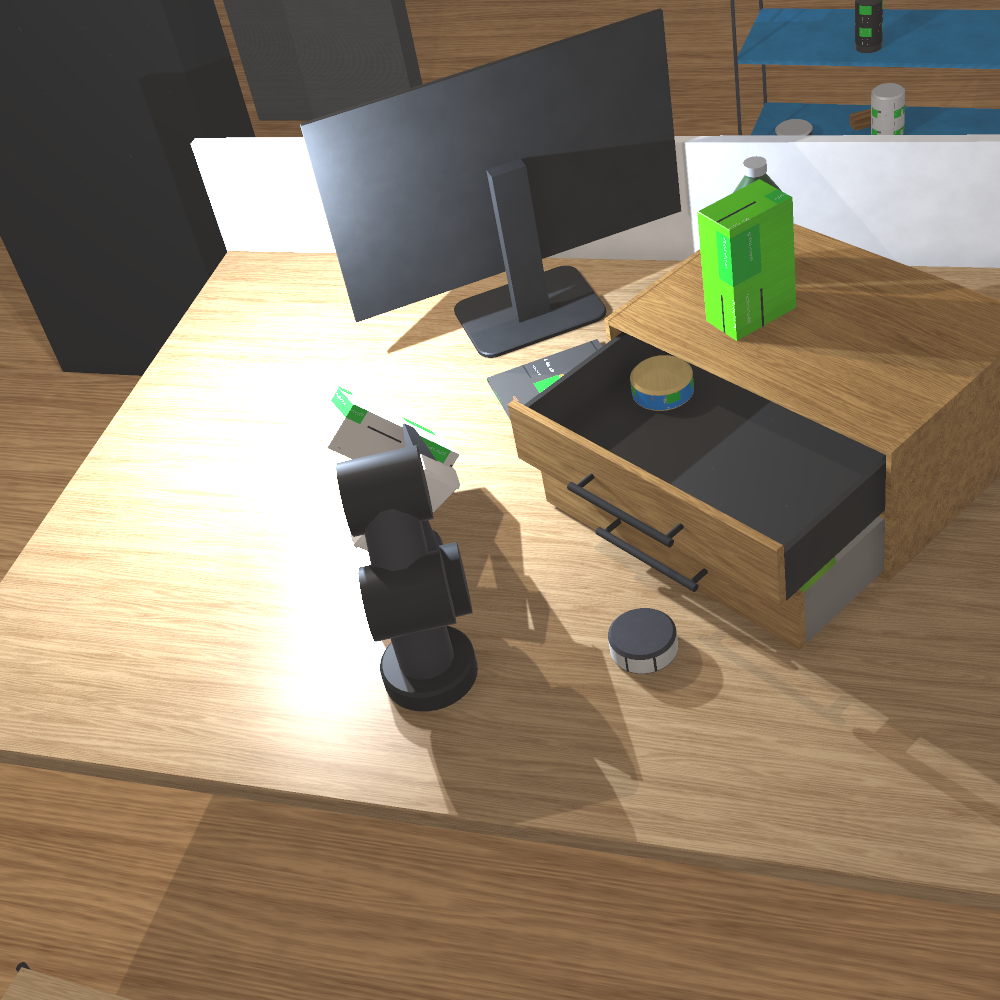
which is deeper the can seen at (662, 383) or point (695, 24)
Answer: point (695, 24)
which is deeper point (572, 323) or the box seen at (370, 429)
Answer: point (572, 323)
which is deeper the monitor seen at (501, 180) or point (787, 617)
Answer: the monitor seen at (501, 180)
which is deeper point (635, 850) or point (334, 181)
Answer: point (334, 181)
